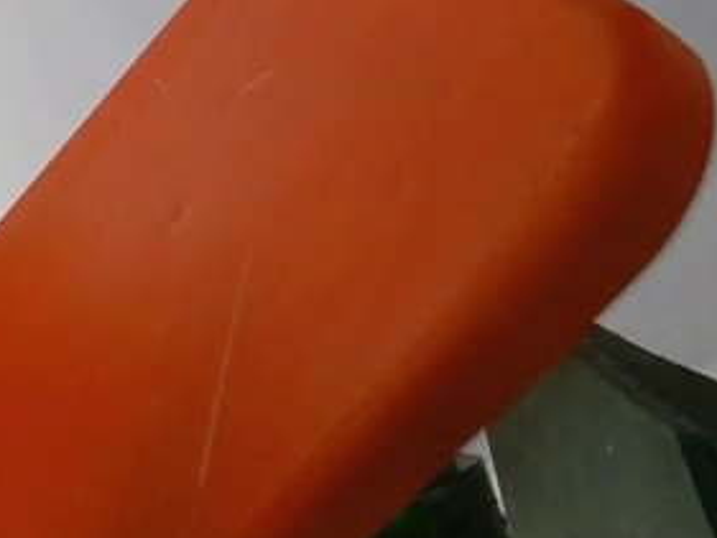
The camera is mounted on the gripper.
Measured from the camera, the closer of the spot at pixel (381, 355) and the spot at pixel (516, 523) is the spot at pixel (381, 355).
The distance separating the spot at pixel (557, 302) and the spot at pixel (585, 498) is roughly 2.7 cm.
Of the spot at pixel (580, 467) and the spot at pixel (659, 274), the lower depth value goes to the spot at pixel (580, 467).
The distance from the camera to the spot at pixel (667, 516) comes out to 9.0 cm.
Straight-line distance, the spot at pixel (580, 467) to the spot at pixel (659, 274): 79.4 cm.
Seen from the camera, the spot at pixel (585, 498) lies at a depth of 10.7 cm.
